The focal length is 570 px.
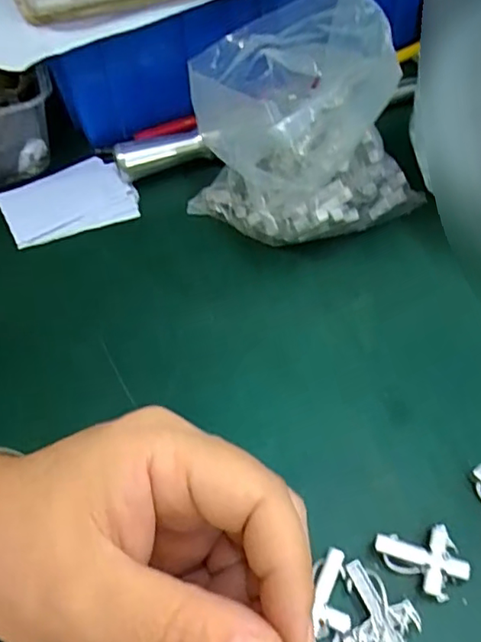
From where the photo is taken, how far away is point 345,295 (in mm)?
309

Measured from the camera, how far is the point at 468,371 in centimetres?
27.1

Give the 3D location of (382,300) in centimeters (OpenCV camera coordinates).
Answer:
(7.7, -1.1, 30.6)

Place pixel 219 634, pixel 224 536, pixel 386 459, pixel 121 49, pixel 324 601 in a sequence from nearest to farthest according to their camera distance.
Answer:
1. pixel 219 634
2. pixel 224 536
3. pixel 324 601
4. pixel 386 459
5. pixel 121 49

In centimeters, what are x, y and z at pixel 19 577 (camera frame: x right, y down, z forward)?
(-5.6, 6.4, 14.5)

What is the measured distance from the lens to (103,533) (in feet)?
0.495

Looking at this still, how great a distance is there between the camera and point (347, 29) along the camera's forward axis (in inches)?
9.91

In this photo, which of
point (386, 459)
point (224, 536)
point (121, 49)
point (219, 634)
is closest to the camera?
point (219, 634)

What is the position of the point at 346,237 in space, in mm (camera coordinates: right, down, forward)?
(62, -49, 332)

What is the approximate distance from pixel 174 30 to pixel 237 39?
0.234 feet

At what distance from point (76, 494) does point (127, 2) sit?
31.0cm

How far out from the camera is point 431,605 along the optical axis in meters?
0.212

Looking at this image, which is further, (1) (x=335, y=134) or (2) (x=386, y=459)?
(1) (x=335, y=134)

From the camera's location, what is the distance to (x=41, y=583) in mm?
141

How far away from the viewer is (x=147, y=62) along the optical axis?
381 millimetres

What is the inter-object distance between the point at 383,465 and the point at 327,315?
89 millimetres

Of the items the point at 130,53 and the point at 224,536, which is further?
the point at 130,53

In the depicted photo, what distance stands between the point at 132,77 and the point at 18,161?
9.7 centimetres

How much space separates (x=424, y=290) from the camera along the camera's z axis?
30.3 cm

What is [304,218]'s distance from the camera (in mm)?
294

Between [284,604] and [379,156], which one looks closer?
[284,604]

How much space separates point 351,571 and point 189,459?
0.334 feet

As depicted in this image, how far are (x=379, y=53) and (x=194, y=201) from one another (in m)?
0.147
